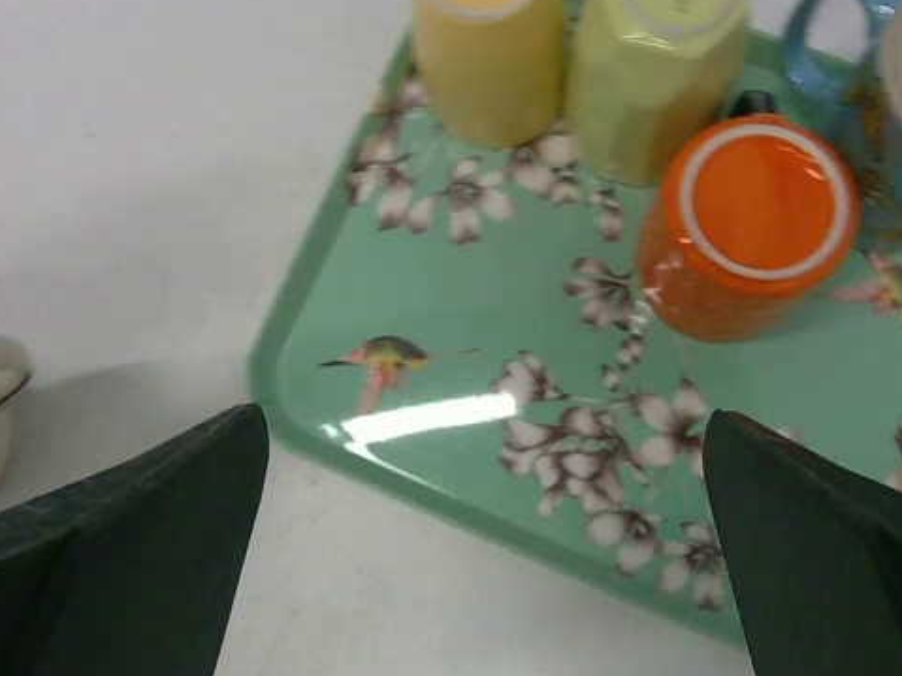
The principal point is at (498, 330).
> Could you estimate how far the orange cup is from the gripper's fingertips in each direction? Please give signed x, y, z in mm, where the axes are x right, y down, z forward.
(109, -65, 162)
